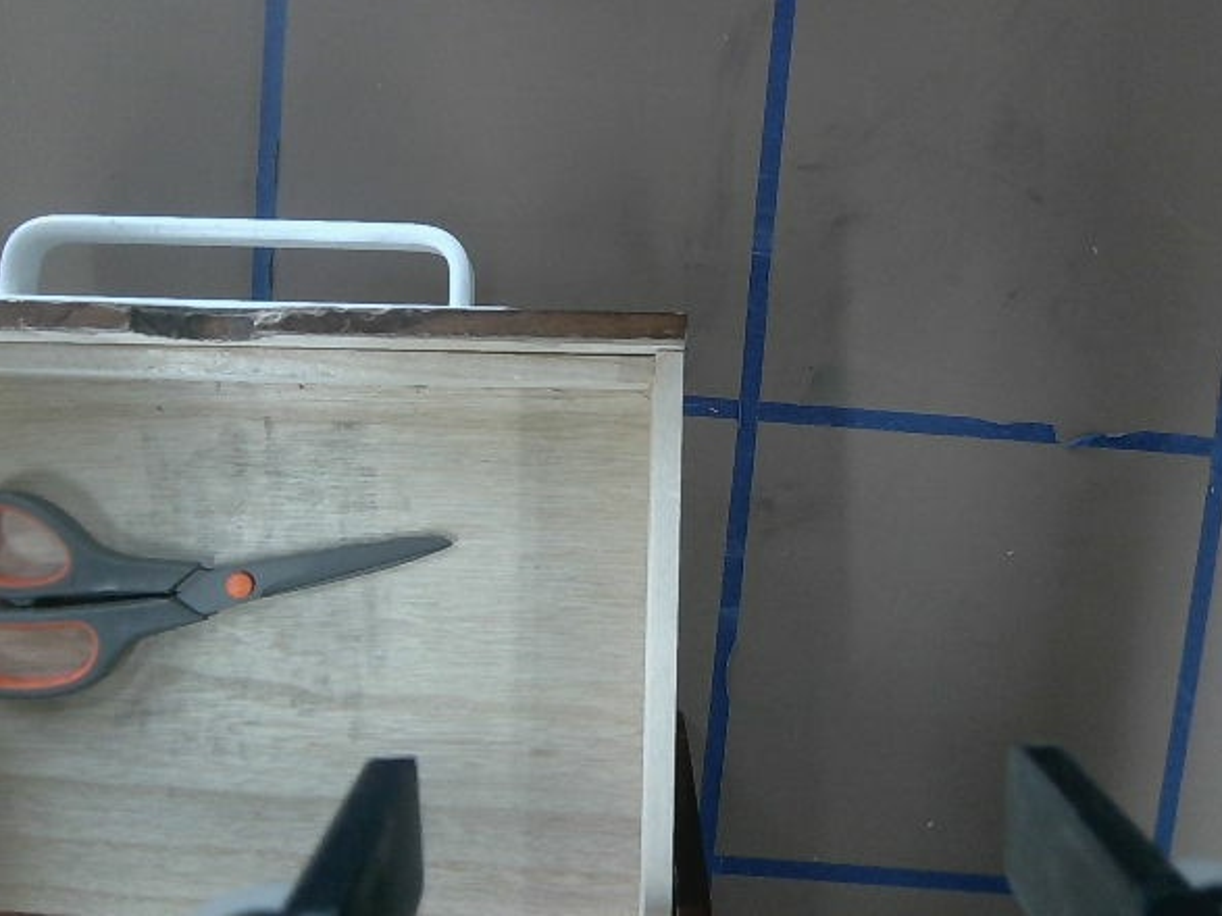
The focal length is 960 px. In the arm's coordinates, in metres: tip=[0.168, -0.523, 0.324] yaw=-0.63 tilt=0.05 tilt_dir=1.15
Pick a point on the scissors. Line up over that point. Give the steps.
Scissors: pixel (82, 602)
Going straight down, the gripper lands at: (677, 564)
Error right in the image ≈ -0.222 m
Error up in the image ≈ -0.017 m
Image right, in the arm's axes = (cos(yaw), sin(yaw)) = (cos(-0.63), sin(-0.63)) = (0.808, -0.589)
Image up, in the arm's axes = (-sin(yaw), cos(yaw)) = (0.589, 0.808)
Move = error right * image right + error up * image up = -0.222 * (0.808, -0.589) + (-0.017) * (0.589, 0.808) = (-0.189, 0.117) m
Goal = tip + move = (0.168, -0.523) + (-0.189, 0.117) = (-0.021, -0.406) m
Distance to move = sqrt((-0.189)^2 + 0.117^2) = 0.222 m
Lined up to begin with (within 0.02 m)? 0.222 >= 0.02, so no
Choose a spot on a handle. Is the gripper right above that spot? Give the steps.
Handle: pixel (40, 234)
Going straight down, the gripper lands at: (677, 564)
Error right in the image ≈ -0.223 m
Error up in the image ≈ 0.118 m
Image right, in the arm's axes = (cos(yaw), sin(yaw)) = (cos(-0.63), sin(-0.63)) = (0.808, -0.589)
Image up, in the arm's axes = (-sin(yaw), cos(yaw)) = (0.589, 0.808)
Move = error right * image right + error up * image up = -0.223 * (0.808, -0.589) + 0.118 * (0.589, 0.808) = (-0.111, 0.227) m
Goal = tip + move = (0.168, -0.523) + (-0.111, 0.227) = (0.057, -0.296) m
Distance to move = sqrt((-0.111)^2 + 0.227^2) = 0.253 m
Lined up (within 0.02 m)? 0.253 >= 0.02, so no
